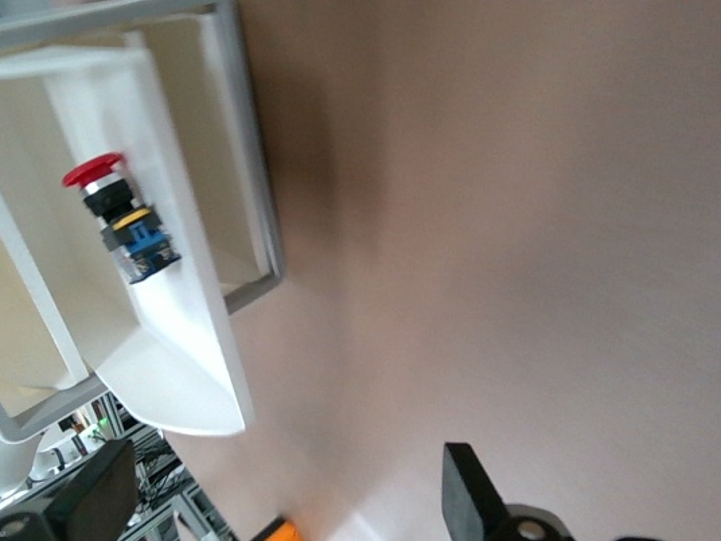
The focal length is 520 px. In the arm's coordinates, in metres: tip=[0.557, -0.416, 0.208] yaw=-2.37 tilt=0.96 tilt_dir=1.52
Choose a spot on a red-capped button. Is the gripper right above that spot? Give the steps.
Red-capped button: pixel (100, 166)
Where the gripper would land: (582, 214)
Error right in the picture ≈ -0.236 m
Error up in the picture ≈ 0.004 m
Picture right, in the arm's axes = (cos(yaw), sin(yaw)) = (cos(-2.37), sin(-2.37)) = (-0.717, -0.697)
Picture up, in the arm's axes = (-sin(yaw), cos(yaw)) = (0.697, -0.717)
Move = error right * picture right + error up * picture up = -0.236 * (-0.717, -0.697) + 0.004 * (0.697, -0.717) = (0.172, 0.162) m
Goal = tip + move = (0.557, -0.416) + (0.172, 0.162) = (0.729, -0.254) m
Distance to move = sqrt(0.172^2 + 0.162^2) = 0.236 m
Lined up (within 0.02 m)? 0.236 >= 0.02, so no
